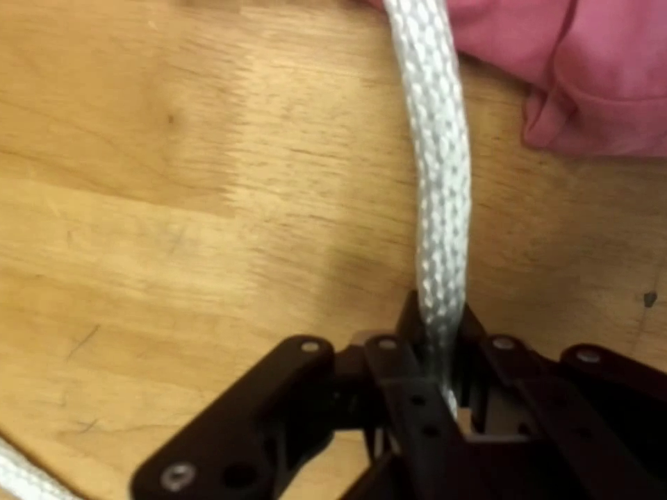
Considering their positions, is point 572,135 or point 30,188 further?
point 30,188

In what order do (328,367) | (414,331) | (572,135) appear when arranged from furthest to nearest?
(572,135)
(414,331)
(328,367)

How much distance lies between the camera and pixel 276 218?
19.7 centimetres

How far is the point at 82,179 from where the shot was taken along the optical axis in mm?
199

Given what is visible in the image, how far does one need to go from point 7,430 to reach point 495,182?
0.236 meters

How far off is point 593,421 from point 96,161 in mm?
185

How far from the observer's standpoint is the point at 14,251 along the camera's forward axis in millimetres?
209

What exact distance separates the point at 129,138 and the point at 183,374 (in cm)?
9.9

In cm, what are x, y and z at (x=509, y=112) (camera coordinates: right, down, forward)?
(6.3, -4.9, 18.1)

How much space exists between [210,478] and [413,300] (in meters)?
0.084

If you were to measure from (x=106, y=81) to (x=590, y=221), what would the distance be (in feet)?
0.609

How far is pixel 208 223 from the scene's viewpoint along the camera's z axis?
20.0cm

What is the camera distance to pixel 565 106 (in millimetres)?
158

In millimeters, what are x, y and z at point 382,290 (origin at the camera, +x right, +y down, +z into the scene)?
(19, 16, 201)

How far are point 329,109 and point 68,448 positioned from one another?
18.9 cm

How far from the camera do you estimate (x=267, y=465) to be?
93 mm

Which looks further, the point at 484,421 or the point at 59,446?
the point at 59,446

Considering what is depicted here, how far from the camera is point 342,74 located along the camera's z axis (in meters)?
0.182

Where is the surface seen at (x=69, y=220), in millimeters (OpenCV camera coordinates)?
(-105, -12, 204)

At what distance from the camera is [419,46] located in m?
0.137

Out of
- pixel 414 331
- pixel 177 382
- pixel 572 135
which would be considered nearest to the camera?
pixel 414 331

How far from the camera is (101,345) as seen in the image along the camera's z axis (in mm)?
216

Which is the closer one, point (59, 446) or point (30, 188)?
point (30, 188)
